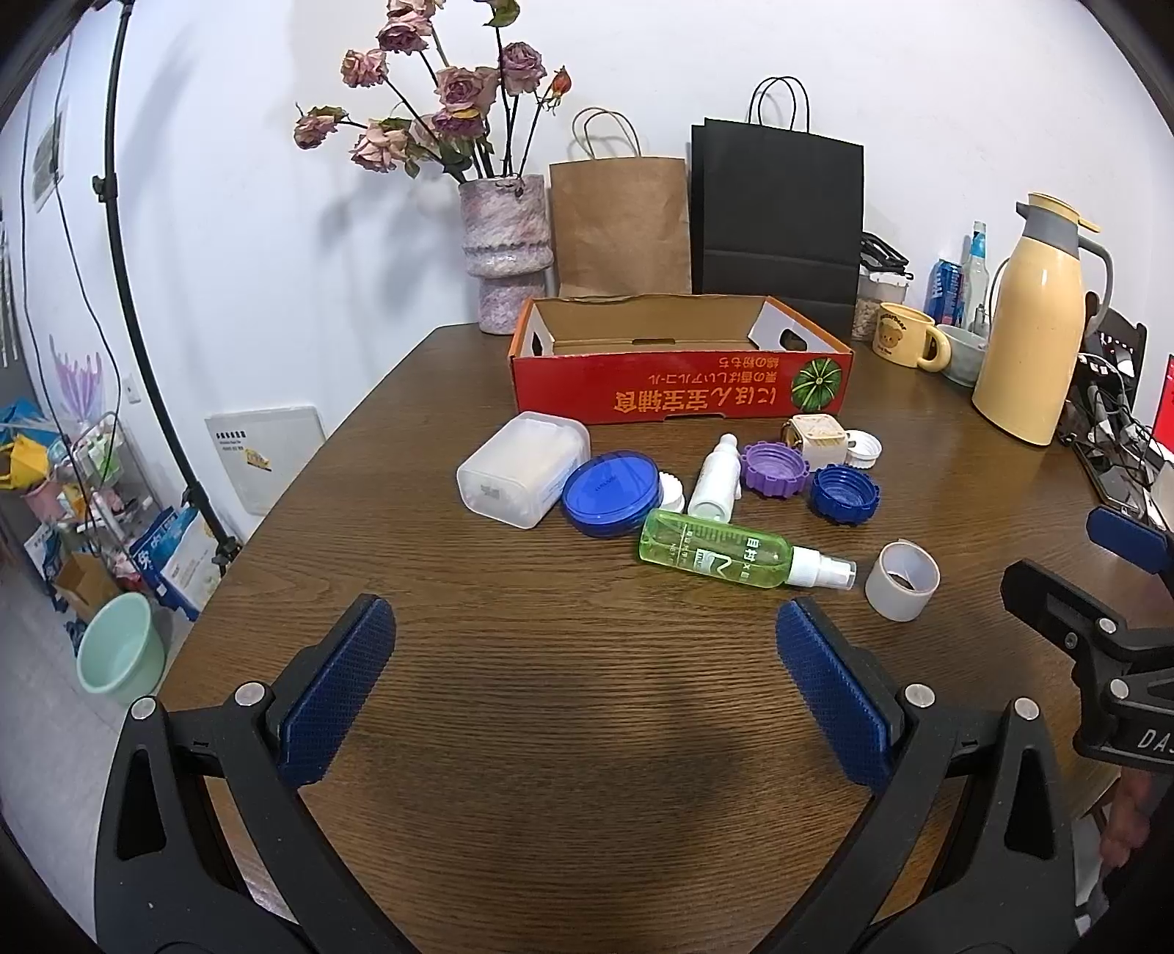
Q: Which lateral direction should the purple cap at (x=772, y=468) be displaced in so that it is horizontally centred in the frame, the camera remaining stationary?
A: left
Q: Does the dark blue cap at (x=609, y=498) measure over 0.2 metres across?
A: no
